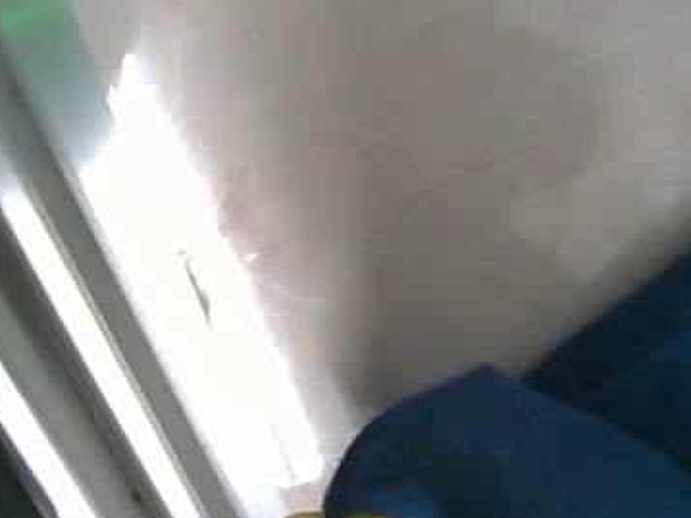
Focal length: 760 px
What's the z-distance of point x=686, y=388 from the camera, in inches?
4.9 in
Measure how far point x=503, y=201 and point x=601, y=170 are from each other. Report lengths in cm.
1.5 cm
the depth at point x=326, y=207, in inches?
4.7 in
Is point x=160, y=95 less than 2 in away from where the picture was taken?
No
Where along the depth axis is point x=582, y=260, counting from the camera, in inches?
4.8 in
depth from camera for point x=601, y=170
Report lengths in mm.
115 mm
